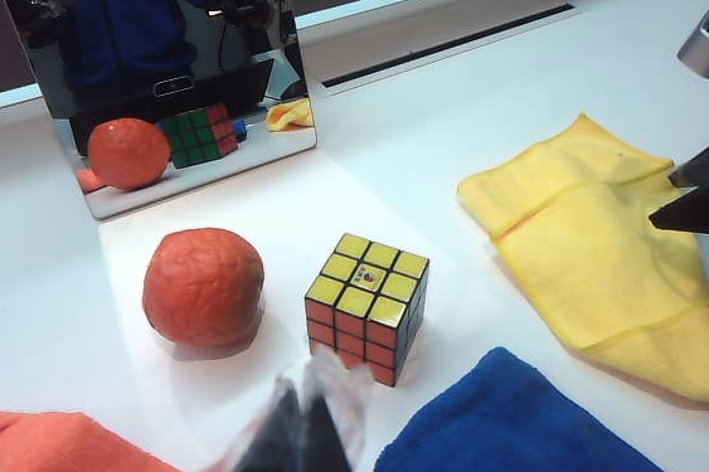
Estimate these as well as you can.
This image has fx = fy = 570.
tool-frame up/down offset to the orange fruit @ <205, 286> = down 123 millimeters
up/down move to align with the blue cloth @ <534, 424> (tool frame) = down 176 millimeters
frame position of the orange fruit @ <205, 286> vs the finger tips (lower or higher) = higher
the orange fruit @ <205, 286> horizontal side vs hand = left
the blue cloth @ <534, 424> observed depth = 301 millimeters
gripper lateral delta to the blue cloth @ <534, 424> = right 101 millimeters
